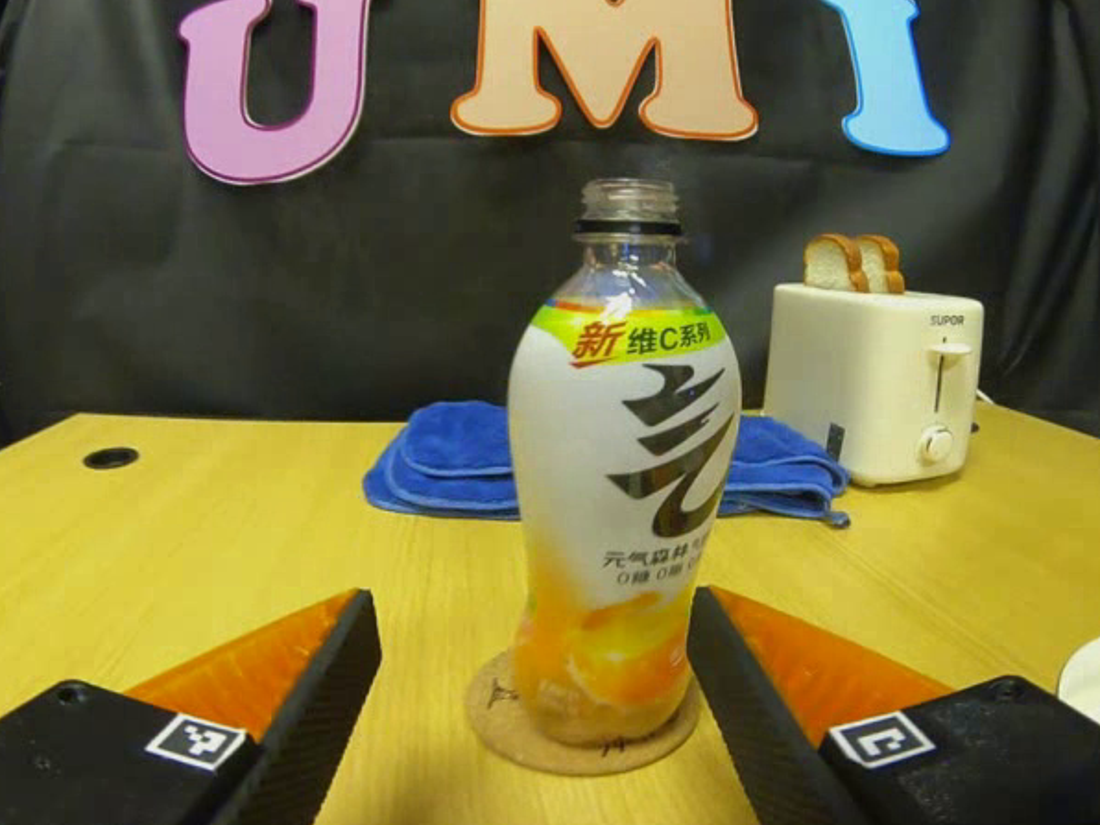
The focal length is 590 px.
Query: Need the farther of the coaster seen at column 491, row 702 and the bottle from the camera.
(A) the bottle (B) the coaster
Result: B
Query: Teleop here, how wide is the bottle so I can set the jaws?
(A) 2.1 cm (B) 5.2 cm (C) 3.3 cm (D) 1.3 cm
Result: B
